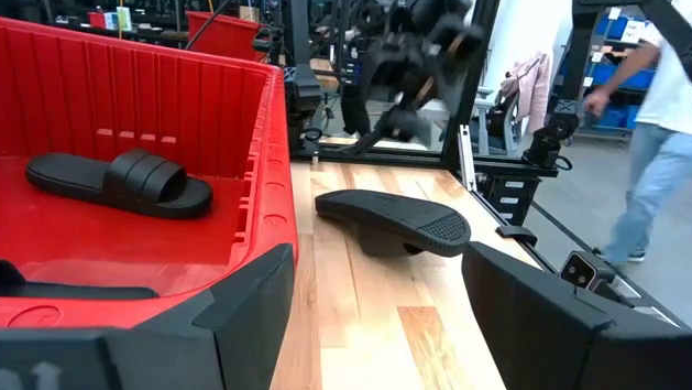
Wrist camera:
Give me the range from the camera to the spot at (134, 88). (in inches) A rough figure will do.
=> Its depth is about 19 in.
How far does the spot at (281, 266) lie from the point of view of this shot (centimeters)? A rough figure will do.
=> Approximately 9 cm.
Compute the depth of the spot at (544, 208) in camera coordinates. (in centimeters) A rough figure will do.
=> That's 263 cm.
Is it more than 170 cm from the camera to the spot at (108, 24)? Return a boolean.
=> true
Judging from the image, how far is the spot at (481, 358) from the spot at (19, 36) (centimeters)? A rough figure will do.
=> Best guess: 65 cm.
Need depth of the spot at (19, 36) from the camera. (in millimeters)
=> It's roughly 443 mm from the lens.
